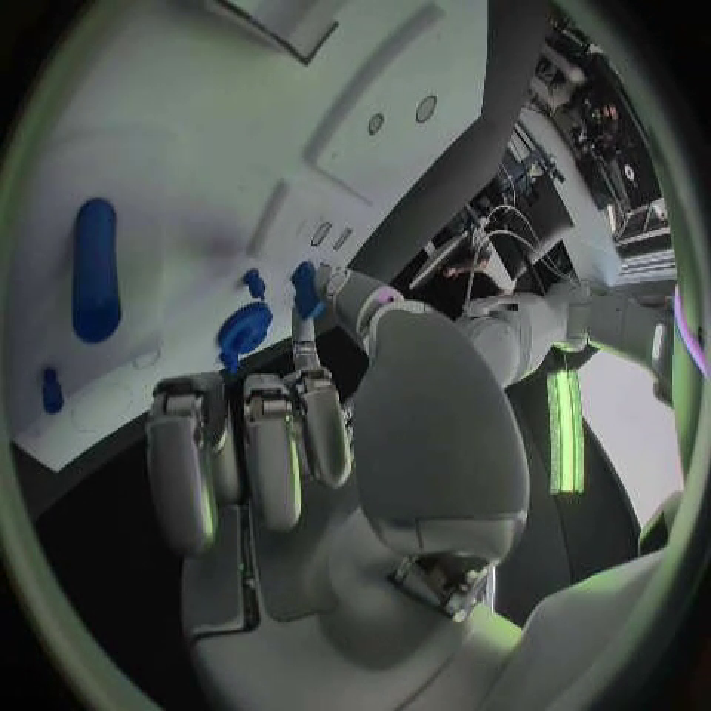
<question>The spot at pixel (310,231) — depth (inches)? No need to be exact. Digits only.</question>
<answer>6</answer>
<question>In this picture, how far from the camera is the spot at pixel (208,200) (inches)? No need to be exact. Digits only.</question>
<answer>3</answer>
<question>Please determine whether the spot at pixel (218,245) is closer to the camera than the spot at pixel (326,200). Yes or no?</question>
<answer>yes</answer>
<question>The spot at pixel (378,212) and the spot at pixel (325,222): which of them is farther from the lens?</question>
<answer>spot at pixel (378,212)</answer>
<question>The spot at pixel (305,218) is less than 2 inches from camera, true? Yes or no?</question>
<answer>no</answer>
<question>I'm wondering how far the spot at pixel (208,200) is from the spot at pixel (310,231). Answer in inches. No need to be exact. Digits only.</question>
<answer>3</answer>
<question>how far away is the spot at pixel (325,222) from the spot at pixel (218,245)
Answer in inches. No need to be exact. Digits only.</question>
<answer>3</answer>
